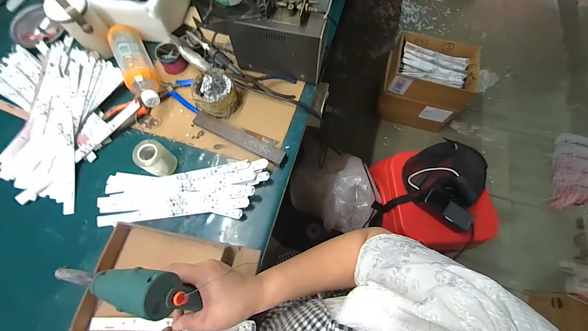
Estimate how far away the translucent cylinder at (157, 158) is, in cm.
48.9
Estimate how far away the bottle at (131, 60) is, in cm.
56.0
